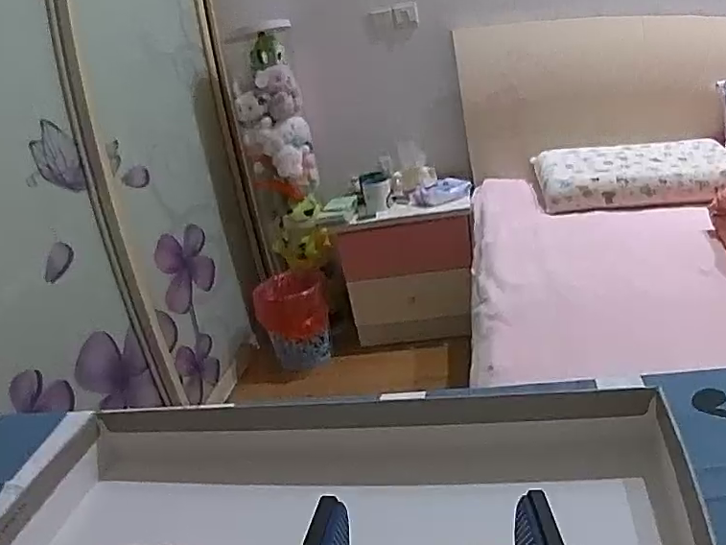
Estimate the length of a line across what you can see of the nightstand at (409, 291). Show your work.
Real span ~ 46.1 cm
Edge pixels: (401, 206), (415, 341)
Span in the image = sqrt((415 - 401)**2 + (341 - 206)**2) = 136 px
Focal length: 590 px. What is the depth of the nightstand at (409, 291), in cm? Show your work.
Distance = focal length * real span / span in the image = 590 * 46.1 / 136 = 200.0 cm
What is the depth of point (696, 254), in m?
1.27
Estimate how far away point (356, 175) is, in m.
2.12
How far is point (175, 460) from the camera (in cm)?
31.9
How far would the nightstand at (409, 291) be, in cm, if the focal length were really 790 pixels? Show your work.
Distance = focal length * real span / span in the image = 790 * 46.1 / 136 = 267.8 cm
